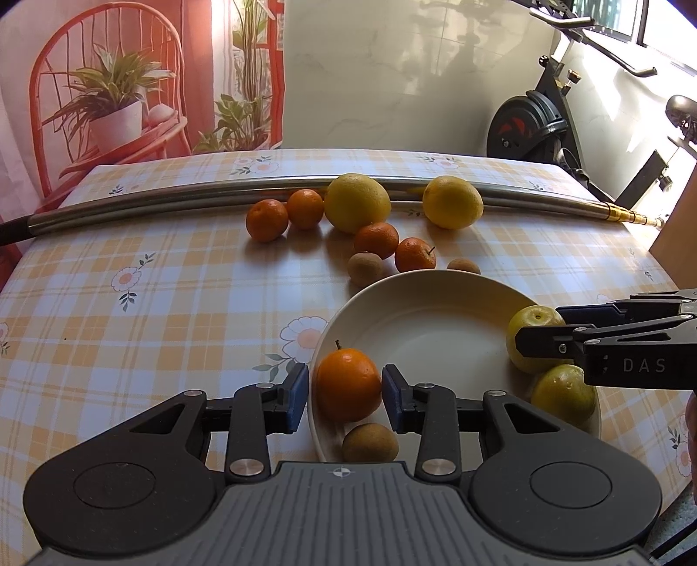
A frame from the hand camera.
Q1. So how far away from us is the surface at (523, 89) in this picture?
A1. About 47.5 inches.

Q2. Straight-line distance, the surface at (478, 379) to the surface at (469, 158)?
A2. Approximately 16.4 inches.

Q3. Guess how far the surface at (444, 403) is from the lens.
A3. Roughly 3.5 inches from the viewpoint.

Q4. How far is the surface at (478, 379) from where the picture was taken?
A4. The surface at (478, 379) sits about 7.9 inches away.

